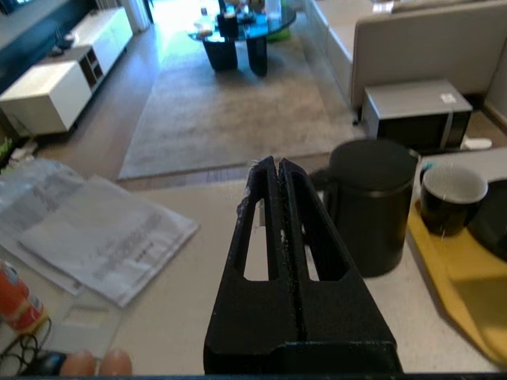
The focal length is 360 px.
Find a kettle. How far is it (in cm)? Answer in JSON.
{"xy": [364, 183], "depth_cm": 47.1}
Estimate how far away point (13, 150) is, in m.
2.513
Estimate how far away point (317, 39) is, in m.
3.005
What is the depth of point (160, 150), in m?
2.290
